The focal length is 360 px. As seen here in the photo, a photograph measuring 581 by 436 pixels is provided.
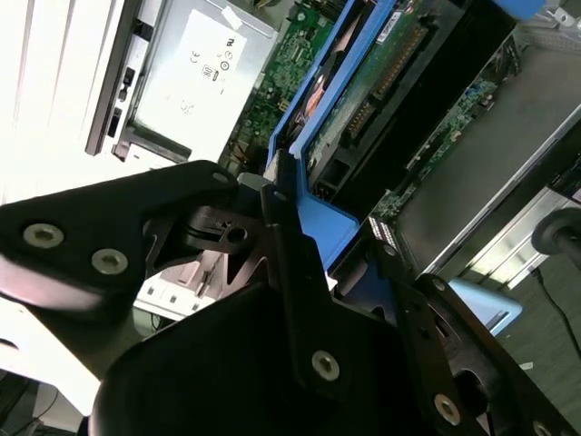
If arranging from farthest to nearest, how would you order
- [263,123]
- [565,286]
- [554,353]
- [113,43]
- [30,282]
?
1. [554,353]
2. [565,286]
3. [263,123]
4. [113,43]
5. [30,282]

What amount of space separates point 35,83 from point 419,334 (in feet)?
1.689

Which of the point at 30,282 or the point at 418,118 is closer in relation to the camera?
the point at 30,282

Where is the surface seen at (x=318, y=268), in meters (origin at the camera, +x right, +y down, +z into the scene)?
(0.007, 0.013, 0.088)

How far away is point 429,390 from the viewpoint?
0.233 feet

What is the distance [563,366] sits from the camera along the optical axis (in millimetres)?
2044

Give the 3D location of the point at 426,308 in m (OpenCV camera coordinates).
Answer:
(0.037, 0.025, 0.096)

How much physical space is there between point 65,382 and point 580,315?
2417 mm

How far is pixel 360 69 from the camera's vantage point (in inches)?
5.43

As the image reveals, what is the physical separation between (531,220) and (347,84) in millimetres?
516

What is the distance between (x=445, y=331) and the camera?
0.351 ft

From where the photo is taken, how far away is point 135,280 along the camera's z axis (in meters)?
0.068

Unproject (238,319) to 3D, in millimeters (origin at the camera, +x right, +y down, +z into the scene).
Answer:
(-10, 21, 73)

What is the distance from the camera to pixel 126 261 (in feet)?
0.228

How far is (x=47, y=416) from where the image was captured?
6.228 feet

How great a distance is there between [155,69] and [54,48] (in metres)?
0.229

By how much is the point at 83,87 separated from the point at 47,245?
0.449m

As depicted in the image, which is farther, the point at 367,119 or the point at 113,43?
the point at 113,43

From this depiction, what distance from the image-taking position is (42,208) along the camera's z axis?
7.0cm

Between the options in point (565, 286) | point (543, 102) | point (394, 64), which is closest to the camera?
point (394, 64)

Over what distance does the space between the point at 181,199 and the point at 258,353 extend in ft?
0.146

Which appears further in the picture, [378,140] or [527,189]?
[527,189]

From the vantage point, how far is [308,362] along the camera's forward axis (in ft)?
0.208
